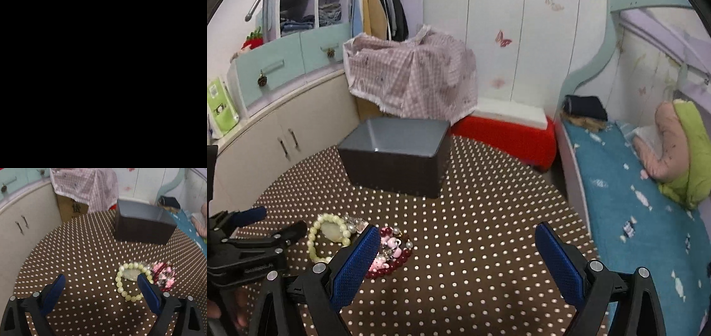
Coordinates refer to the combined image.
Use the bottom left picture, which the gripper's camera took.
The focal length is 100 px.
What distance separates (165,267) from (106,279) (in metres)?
0.12

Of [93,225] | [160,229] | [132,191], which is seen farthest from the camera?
[132,191]

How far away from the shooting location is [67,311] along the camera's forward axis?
0.12 metres

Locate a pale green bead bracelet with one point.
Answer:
[121, 284]

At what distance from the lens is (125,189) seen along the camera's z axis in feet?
4.02

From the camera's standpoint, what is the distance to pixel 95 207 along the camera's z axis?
0.73m

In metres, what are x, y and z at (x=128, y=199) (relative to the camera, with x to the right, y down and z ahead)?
(0.379, -0.780, 1.239)

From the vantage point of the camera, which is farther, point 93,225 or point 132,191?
point 132,191

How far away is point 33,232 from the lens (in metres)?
0.64

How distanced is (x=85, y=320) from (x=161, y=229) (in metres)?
0.23

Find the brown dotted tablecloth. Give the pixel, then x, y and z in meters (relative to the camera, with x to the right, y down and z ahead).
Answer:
(78,256), at (-0.050, 0.009, 0.191)

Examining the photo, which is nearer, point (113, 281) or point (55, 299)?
point (55, 299)

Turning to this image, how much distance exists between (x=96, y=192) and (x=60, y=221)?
23.76 inches

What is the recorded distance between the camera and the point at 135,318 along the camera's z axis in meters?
0.12

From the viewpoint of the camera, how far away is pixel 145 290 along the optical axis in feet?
0.29

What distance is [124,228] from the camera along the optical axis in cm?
19.1

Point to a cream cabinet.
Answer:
(9, 237)

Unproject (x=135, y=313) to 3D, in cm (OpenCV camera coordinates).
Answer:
(5.1, 9.8, 12.4)

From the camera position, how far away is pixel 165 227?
6.93 inches

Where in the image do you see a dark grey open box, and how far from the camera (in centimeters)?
[142,228], 18.6 centimeters

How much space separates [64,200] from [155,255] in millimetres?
970
